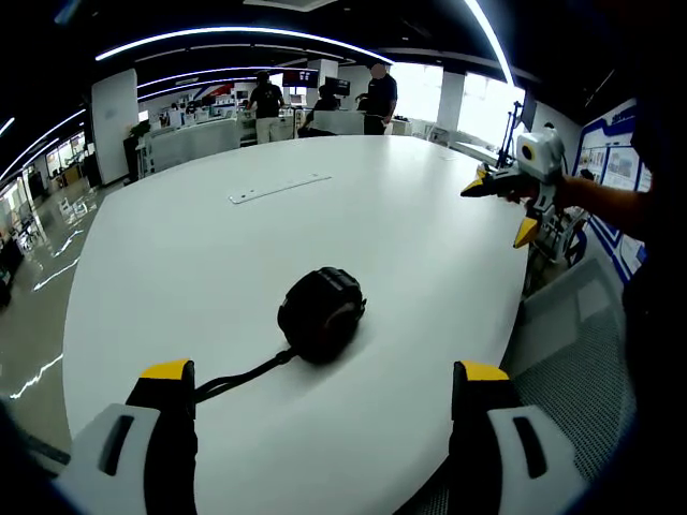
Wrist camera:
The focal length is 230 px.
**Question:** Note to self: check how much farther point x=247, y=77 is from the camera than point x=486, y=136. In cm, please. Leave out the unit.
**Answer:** 65

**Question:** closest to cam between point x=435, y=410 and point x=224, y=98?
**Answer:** point x=435, y=410

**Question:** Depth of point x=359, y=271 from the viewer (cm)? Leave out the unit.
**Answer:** 33

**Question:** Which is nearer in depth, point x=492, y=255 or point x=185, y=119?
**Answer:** point x=492, y=255

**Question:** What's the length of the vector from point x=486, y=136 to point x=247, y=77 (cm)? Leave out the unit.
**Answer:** 654

